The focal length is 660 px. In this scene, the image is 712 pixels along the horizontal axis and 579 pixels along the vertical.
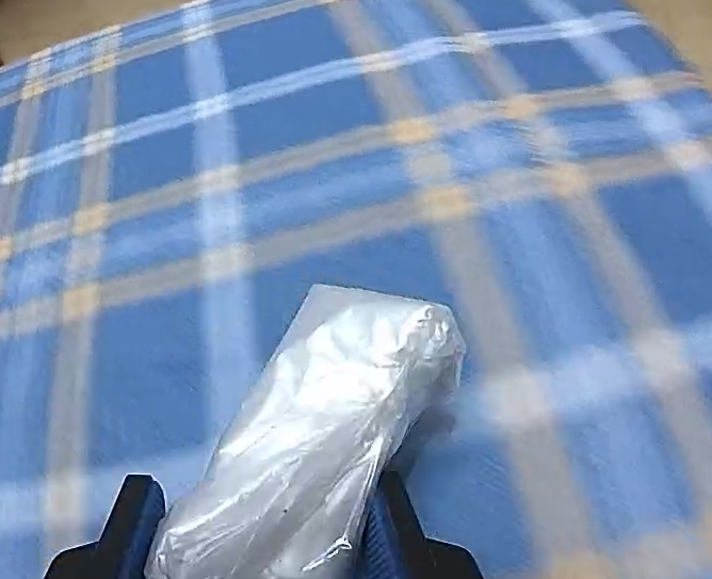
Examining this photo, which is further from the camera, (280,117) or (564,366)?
(280,117)

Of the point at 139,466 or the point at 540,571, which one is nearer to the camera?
the point at 540,571

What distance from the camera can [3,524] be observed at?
14.5 centimetres

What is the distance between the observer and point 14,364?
0.178 meters

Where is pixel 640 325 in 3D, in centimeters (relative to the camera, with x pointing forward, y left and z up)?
(15.7, -7.3, -0.8)

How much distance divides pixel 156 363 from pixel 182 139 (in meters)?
0.099

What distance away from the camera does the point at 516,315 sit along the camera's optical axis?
165 millimetres

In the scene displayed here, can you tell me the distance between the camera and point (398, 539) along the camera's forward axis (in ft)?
0.327

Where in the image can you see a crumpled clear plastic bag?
(314, 457)

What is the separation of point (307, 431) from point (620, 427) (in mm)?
74

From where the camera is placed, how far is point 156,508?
0.359 ft

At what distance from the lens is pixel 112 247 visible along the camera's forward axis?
0.665 ft

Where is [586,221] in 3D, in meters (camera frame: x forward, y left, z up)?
(0.181, -0.067, 0.020)

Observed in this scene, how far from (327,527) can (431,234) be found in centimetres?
9.7

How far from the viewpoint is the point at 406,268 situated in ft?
0.588

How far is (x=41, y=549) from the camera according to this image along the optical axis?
0.140 metres

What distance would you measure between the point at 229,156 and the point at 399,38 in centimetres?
9.0

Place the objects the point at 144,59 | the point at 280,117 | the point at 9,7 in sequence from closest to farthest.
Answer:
the point at 280,117, the point at 144,59, the point at 9,7
